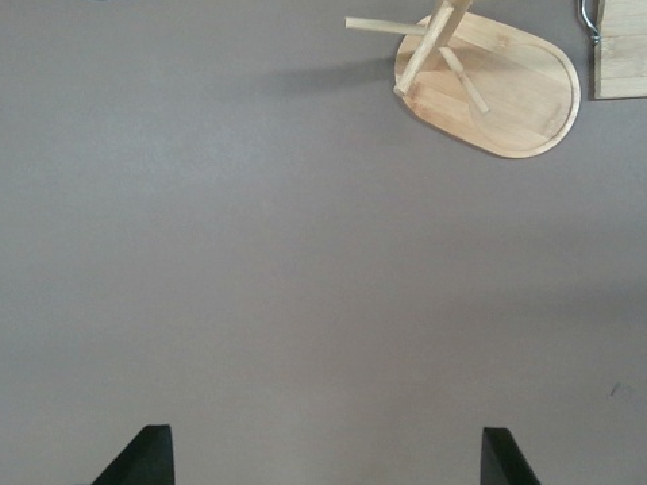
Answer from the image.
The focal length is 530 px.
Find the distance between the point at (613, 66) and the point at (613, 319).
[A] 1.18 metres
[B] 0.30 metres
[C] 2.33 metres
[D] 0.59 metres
B
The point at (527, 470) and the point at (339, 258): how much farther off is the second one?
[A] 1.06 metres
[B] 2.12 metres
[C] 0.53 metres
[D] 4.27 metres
C
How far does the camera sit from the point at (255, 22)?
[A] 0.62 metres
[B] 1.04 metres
A
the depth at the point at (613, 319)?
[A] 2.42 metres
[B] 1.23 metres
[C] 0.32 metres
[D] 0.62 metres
D
